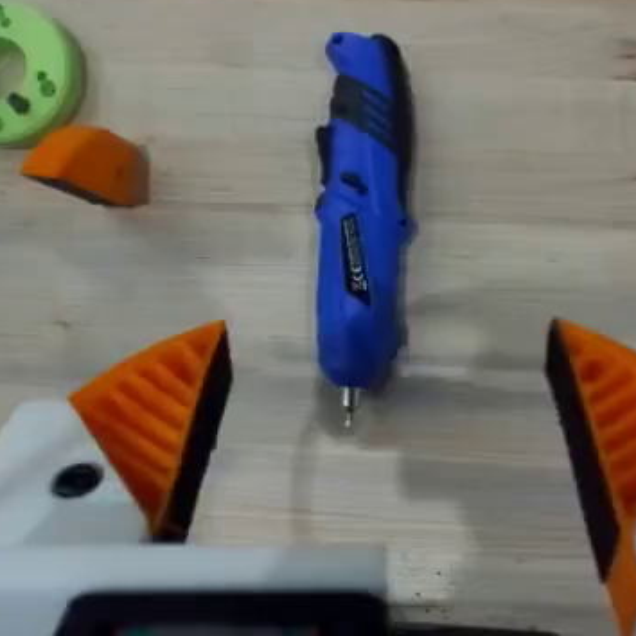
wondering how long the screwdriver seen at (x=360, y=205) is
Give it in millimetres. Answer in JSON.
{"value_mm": 200}
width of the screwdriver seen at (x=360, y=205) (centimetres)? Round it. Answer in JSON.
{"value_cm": 5}
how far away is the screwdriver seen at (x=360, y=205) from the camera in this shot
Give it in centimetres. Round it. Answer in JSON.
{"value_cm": 36}
